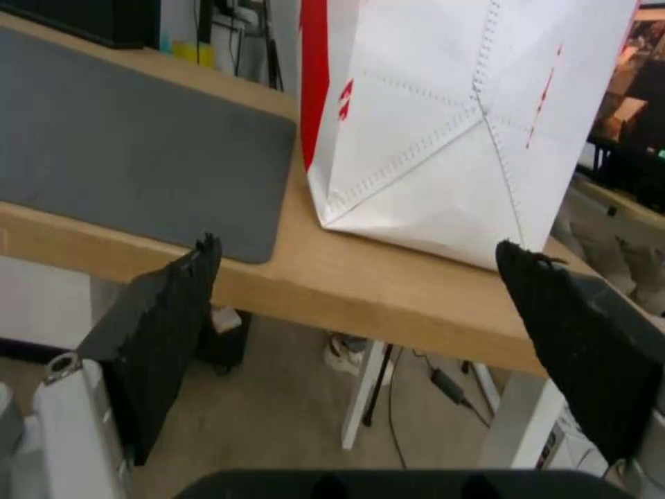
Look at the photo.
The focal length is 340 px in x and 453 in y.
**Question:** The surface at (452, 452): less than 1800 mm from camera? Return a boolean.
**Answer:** True

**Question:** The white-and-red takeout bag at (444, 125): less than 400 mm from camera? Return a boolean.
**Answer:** True

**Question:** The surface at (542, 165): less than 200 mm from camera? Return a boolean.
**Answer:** False

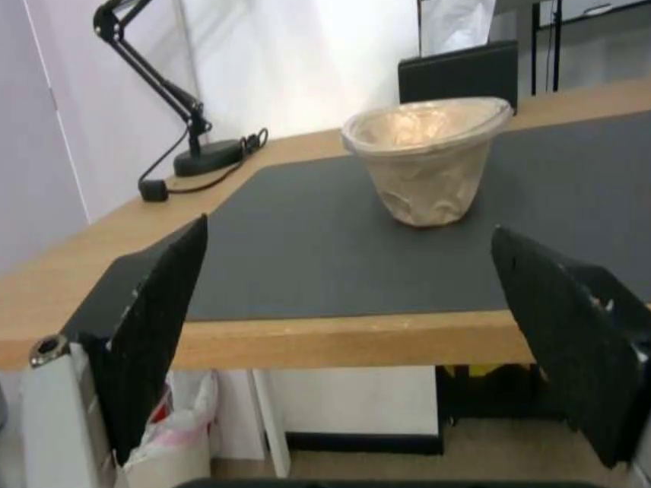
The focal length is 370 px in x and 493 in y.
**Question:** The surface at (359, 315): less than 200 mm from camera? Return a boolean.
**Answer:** False

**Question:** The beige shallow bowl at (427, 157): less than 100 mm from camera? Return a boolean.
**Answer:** False

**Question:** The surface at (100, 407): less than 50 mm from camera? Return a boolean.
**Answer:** False

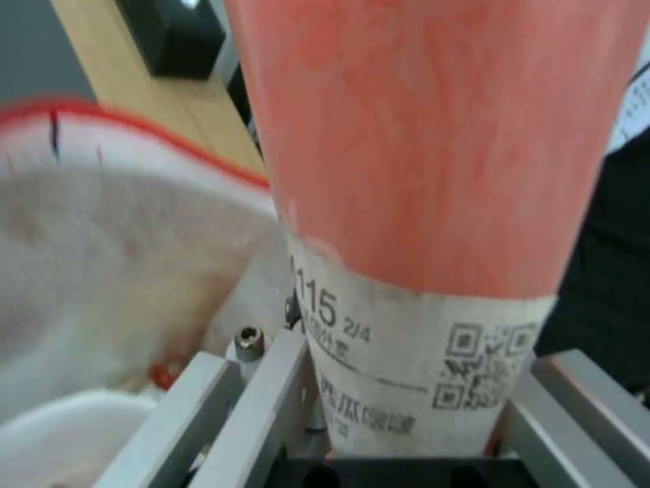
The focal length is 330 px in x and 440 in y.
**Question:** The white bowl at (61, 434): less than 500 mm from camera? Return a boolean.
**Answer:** True

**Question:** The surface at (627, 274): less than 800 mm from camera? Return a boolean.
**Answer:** True

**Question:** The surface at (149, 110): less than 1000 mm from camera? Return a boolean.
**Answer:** True

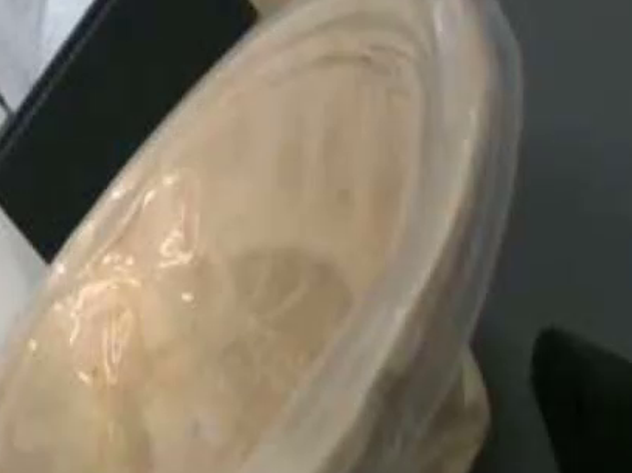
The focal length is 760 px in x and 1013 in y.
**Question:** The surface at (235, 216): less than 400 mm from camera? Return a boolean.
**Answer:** True

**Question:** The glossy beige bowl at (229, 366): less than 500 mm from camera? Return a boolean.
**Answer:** True

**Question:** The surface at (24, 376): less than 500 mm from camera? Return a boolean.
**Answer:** True

